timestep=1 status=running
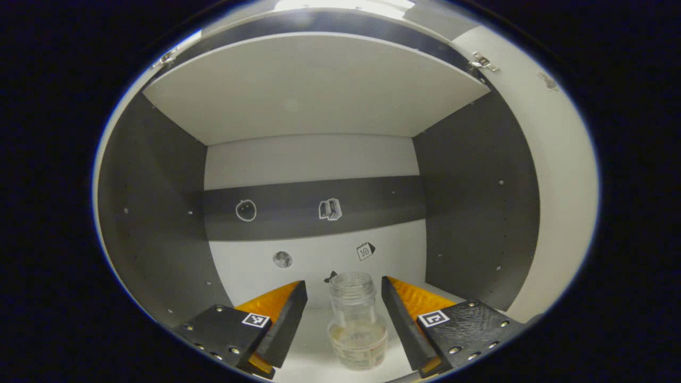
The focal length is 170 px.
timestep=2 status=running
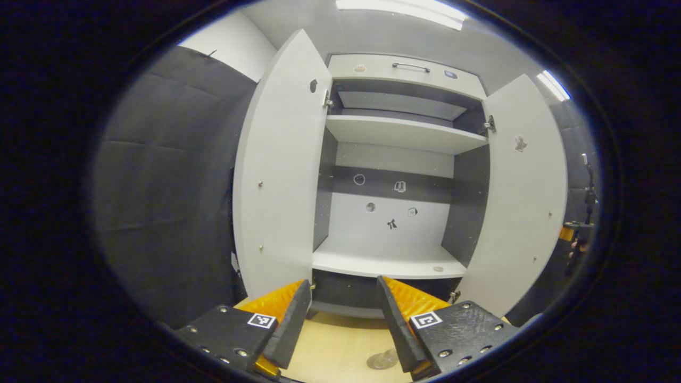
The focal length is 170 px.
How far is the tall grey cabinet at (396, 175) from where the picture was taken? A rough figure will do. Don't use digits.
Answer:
Six hundred sixty-two millimetres
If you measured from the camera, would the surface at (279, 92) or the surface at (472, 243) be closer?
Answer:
The surface at (279, 92)
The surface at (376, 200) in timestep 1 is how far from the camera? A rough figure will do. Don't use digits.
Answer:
Three hundred sixty-five millimetres
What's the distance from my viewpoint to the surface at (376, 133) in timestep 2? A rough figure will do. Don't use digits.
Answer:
Five hundred twenty millimetres
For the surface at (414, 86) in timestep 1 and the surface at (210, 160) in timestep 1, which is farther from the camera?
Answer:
The surface at (210, 160) in timestep 1
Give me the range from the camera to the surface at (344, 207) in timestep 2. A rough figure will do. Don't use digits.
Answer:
Seven hundred twelve millimetres
